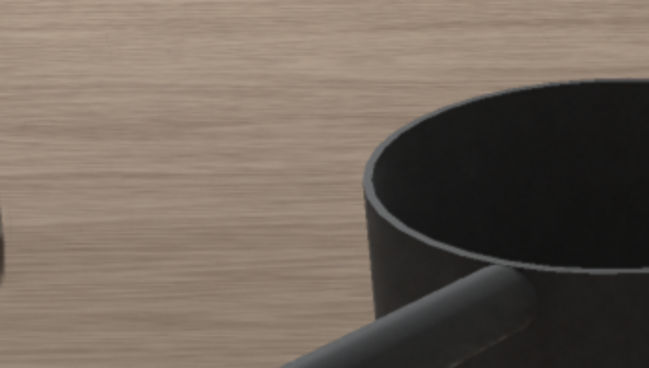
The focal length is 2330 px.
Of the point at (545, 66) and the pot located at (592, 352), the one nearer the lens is the pot located at (592, 352).
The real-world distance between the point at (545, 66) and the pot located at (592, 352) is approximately 17.7 inches.
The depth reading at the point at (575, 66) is 45.3 inches.
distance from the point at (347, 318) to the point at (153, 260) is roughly 4.1 inches
